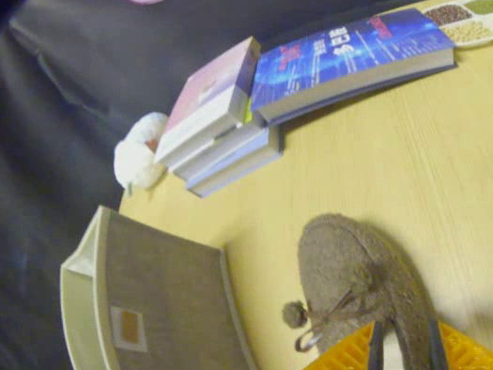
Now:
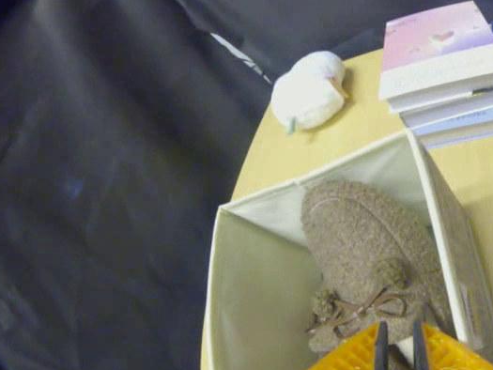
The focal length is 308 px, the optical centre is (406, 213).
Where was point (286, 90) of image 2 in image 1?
[122, 157]
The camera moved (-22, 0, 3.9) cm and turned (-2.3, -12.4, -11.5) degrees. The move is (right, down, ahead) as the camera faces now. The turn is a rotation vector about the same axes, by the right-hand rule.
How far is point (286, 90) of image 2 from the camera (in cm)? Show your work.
In image 1: (122, 157)
Lens distortion: too large to triangulate
Estimated depth ~ 45.4 cm
